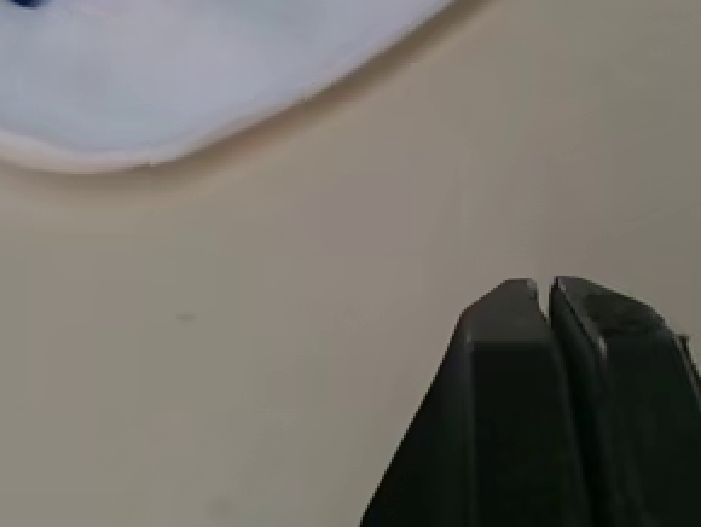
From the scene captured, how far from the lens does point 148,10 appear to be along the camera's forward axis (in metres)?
0.18

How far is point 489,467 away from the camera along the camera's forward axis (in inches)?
2.57

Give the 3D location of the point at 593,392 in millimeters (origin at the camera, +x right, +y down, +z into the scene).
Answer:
(18, 10, 71)

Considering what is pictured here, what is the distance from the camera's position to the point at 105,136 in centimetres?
17.2

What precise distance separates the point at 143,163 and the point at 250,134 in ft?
0.06

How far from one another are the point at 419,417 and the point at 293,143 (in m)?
0.10

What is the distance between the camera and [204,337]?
148 mm

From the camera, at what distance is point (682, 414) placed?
0.07m

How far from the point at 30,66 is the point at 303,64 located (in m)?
0.06

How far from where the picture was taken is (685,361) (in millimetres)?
74

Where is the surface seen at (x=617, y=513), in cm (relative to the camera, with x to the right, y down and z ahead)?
(1.7, 1.6, 6.2)

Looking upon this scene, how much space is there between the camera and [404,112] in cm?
16.2

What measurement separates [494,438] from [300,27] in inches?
4.78

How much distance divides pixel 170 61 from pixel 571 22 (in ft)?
0.24

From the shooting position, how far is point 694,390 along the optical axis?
71mm

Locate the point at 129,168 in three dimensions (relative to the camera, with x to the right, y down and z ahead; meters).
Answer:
(-0.038, -0.017, 0.171)

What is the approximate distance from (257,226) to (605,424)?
0.10 metres

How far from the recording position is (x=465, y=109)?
15.9cm
